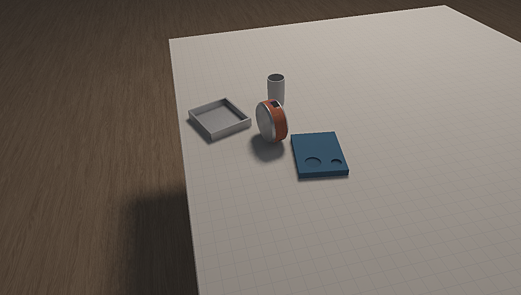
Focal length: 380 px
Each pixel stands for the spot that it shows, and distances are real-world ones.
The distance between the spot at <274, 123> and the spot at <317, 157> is 103 mm.
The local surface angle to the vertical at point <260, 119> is 0°.
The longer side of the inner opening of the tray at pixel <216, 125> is 102 mm.
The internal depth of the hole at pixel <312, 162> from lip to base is 3 mm.
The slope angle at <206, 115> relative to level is 1°.
